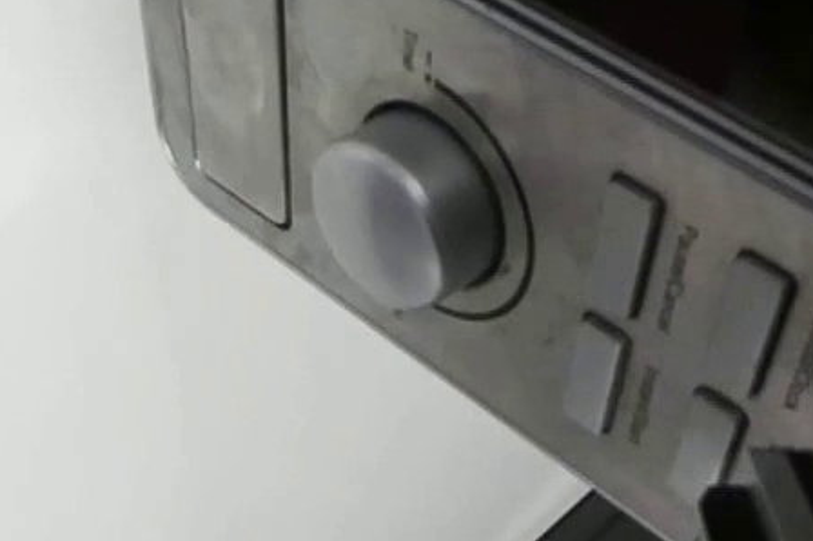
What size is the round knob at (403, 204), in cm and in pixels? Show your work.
Actual size ≈ 2.7 cm
Edges: (354, 135), (463, 287)
Apparent size = √((463 - 354)² + (287 - 135)²) = 187 px
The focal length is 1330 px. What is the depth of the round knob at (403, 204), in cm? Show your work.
Distance = focal length · actual size / apparent size = 1330 · 2.7 / 187 = 19.2 cm
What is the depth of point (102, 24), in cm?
23.7
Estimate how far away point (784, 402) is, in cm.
17.5
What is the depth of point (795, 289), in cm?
16.3
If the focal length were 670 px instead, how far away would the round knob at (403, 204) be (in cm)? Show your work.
Distance = focal length · actual size / apparent size = 670 · 2.7 / 187 = 9.7 cm
